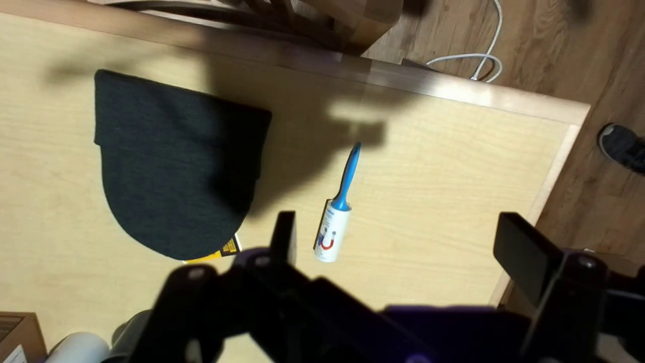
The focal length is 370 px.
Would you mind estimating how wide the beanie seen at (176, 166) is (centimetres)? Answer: 18.3 centimetres
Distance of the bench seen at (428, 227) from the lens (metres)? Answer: 0.513 metres
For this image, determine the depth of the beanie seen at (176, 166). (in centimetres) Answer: 44.7 centimetres
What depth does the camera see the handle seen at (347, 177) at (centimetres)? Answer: 47.2 centimetres
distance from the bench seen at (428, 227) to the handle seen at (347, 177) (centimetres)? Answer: 13.9 centimetres
